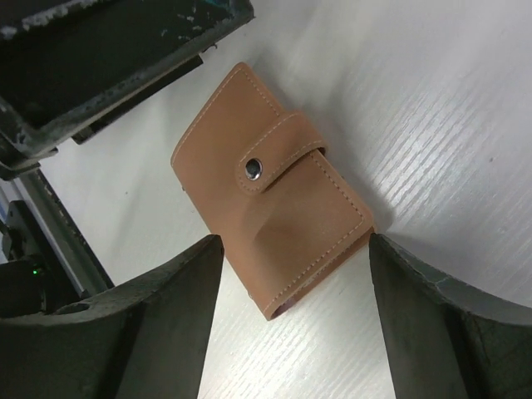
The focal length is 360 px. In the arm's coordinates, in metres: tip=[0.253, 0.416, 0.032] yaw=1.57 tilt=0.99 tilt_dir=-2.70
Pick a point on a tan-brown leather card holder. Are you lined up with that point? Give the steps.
Tan-brown leather card holder: at (273, 199)
Where the gripper would land if lowered vertically: (297, 240)
Error right in the picture ≈ -0.013 m
Error up in the picture ≈ 0.018 m
Picture right, in the arm's axes = (cos(yaw), sin(yaw)) = (cos(1.57), sin(1.57)) = (0.001, 1.000)
Picture up, in the arm's axes = (-sin(yaw), cos(yaw)) = (-1.000, 0.001)
Move = error right · picture right + error up · picture up = -0.013 · (0.001, 1.000) + 0.018 · (-1.000, 0.001) = (-0.018, -0.013) m
Goal = tip + move = (0.253, 0.416) + (-0.018, -0.013) = (0.235, 0.403) m
Length of the move = √((-0.018)² + (-0.013)²) = 0.022 m
Lined up (within 0.02 m)? 0.022 ≥ 0.02, so no
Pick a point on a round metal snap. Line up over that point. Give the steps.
Round metal snap: at (253, 165)
Where the gripper would land if lowered vertically: (297, 240)
Error right in the picture ≈ -0.020 m
Error up in the picture ≈ 0.032 m
Picture right, in the arm's axes = (cos(yaw), sin(yaw)) = (cos(1.57), sin(1.57)) = (0.001, 1.000)
Picture up, in the arm's axes = (-sin(yaw), cos(yaw)) = (-1.000, 0.001)
Move = error right · picture right + error up · picture up = -0.020 · (0.001, 1.000) + 0.032 · (-1.000, 0.001) = (-0.032, -0.020) m
Goal = tip + move = (0.253, 0.416) + (-0.032, -0.020) = (0.221, 0.396) m
Length of the move = √((-0.032)² + (-0.020)²) = 0.038 m
Lined up already (within 0.02 m)? 0.038 ≥ 0.02, so no
